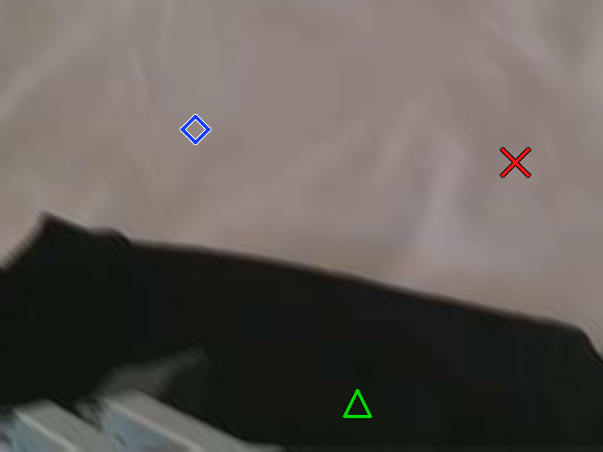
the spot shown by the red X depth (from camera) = 11.7 inches.
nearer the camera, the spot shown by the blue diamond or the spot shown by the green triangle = The spot shown by the green triangle.
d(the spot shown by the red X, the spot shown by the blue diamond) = 5.2 inches.
